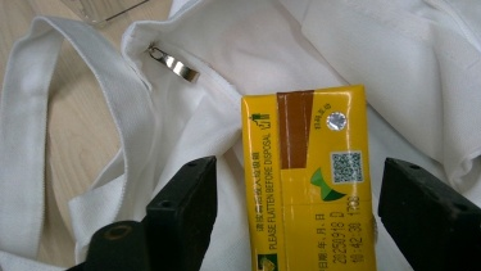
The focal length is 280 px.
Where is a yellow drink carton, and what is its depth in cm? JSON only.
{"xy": [309, 189], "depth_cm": 8.6}
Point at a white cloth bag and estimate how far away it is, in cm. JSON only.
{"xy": [411, 71], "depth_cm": 16.7}
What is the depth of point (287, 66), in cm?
18.1
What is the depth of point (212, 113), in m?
0.167
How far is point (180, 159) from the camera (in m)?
0.158
